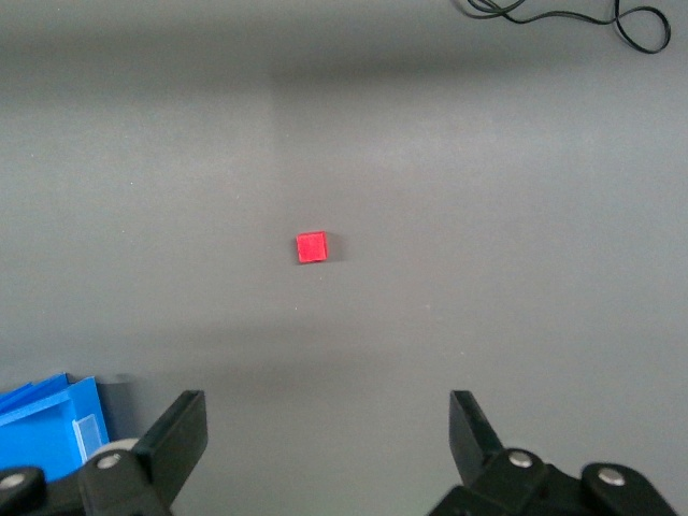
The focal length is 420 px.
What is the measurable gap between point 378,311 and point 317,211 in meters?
0.170

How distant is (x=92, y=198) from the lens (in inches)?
23.66

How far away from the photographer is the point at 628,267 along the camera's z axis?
58.7 cm

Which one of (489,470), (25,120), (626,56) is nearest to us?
(489,470)

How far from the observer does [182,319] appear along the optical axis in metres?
0.618

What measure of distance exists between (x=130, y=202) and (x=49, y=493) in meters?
0.571

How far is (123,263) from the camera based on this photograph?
611mm

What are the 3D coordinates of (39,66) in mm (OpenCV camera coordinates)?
(-430, -271, 577)

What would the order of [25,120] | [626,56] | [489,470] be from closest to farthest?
[489,470] < [626,56] < [25,120]

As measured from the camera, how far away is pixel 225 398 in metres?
0.634

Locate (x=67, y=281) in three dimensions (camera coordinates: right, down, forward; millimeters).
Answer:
(-419, 32, 618)

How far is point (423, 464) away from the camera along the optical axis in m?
0.635

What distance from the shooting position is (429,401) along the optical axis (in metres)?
0.622

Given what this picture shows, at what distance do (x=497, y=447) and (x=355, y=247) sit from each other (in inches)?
19.33

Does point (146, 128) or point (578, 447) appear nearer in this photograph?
point (146, 128)

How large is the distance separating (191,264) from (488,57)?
1.659 ft

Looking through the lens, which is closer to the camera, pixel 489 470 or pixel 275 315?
pixel 489 470

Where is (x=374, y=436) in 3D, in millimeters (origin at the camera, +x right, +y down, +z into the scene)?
(42, 270, 632)

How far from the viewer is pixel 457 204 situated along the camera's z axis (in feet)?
1.916

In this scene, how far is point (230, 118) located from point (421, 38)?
0.284m

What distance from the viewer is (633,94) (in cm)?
55.5

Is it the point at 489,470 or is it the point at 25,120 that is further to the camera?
the point at 25,120

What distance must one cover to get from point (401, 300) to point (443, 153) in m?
0.216
